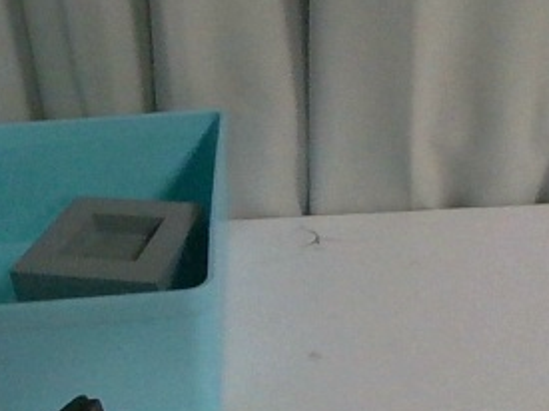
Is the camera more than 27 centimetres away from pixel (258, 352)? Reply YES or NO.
YES
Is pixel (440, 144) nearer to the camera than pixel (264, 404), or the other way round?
pixel (264, 404)
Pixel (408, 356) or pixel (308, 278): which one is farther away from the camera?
pixel (308, 278)
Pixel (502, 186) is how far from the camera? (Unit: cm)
65.1 centimetres
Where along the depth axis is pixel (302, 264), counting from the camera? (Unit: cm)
59.4 centimetres
